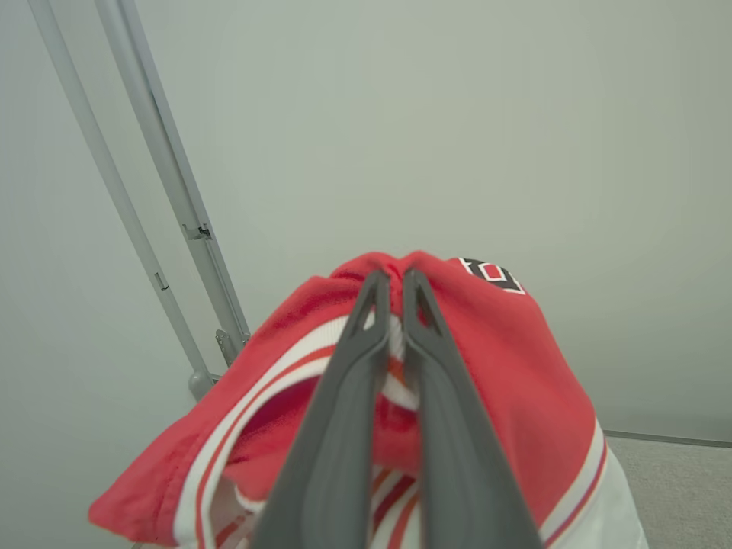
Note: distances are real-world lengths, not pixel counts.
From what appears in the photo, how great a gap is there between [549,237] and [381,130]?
294 mm

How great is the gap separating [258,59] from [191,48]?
0.121 metres

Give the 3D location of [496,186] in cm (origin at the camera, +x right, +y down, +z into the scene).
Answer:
(19.0, -12.8, 52.5)

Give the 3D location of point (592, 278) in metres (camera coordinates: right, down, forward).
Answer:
(0.339, 0.006, 0.536)

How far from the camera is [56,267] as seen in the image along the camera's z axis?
52.6 cm

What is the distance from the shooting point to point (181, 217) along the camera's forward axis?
736 millimetres

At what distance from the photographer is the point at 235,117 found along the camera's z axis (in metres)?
0.616

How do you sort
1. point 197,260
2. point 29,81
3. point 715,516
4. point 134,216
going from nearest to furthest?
point 715,516 < point 29,81 < point 134,216 < point 197,260

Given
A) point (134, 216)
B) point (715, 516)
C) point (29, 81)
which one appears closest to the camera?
point (715, 516)

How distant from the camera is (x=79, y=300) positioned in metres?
0.561

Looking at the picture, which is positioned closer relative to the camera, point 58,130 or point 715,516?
point 715,516

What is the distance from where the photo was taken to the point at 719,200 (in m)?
0.435

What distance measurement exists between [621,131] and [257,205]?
0.575 metres

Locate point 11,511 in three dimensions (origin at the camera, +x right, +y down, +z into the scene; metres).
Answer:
(-0.471, 0.316, 0.491)

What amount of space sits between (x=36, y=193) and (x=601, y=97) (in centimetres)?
73.6

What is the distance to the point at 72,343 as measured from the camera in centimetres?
56.0

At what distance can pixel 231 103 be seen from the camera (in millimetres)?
606

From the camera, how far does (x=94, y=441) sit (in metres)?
0.604

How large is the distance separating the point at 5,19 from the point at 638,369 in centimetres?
101.4

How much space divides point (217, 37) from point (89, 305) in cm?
45.5

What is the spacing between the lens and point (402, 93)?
20.11 inches

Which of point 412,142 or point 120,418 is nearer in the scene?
point 412,142

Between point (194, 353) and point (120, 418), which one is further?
point (194, 353)
